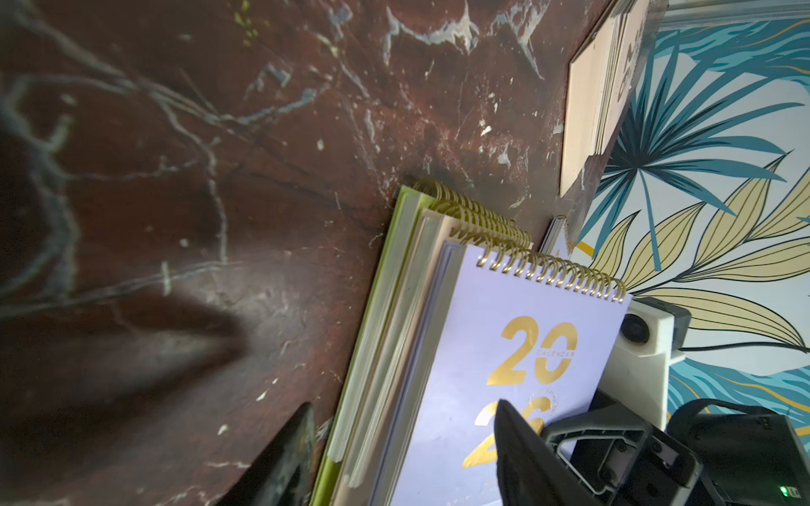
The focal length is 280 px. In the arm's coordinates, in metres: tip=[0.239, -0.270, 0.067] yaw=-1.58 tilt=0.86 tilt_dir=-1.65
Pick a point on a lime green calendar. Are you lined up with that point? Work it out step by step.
Lime green calendar: at (328, 484)
Going straight down, the gripper lands at: (315, 334)
Error right in the image ≈ -0.013 m, after correcting for the viewing angle (in raw pixels, the point is right of the landing spot)
Error up in the image ≈ -0.091 m
Image right, in the arm's axes = (cos(yaw), sin(yaw)) = (cos(-1.58), sin(-1.58)) = (-0.009, -1.000)
Image up, in the arm's axes = (-sin(yaw), cos(yaw)) = (1.000, -0.009)
Move = error right × image right + error up × image up = -0.013 × (-0.009, -1.000) + (-0.091) × (1.000, -0.009) = (-0.091, 0.014) m
New position = tip + move = (0.239, -0.270) + (-0.091, 0.014) = (0.148, -0.256) m
Distance to move = √((-0.091)² + 0.014²) = 0.092 m
Lined up (within 0.02 m)? 0.092 ≥ 0.02, so no
